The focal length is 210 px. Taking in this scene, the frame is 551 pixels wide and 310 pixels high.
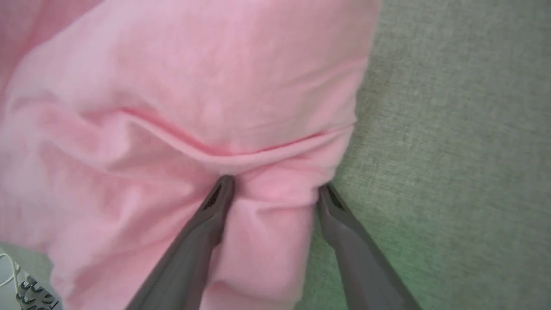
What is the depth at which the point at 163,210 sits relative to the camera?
0.099 metres

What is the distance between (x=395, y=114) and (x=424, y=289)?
7.4 centimetres

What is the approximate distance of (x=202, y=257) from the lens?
0.070m

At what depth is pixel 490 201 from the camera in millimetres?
82

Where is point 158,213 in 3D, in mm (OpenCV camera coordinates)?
(-53, 27, 98)

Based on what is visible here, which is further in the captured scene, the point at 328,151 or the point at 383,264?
the point at 328,151

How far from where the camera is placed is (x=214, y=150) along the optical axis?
0.093 metres

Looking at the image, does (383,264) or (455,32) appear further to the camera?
(455,32)

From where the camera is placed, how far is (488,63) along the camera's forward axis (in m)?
0.089

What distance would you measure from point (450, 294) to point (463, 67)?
0.096 metres

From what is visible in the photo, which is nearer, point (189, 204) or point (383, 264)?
point (383, 264)

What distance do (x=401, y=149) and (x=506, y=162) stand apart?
0.137ft

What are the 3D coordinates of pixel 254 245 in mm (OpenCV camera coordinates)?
(-7, 36, 84)

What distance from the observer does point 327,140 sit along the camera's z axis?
8.5 cm

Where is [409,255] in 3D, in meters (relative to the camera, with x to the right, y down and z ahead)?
(0.056, 0.042, 0.086)

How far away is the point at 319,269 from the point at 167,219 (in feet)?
0.239

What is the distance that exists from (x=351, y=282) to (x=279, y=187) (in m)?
0.041

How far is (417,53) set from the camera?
95mm

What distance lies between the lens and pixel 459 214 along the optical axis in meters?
0.084

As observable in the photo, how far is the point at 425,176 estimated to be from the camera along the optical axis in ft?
0.289
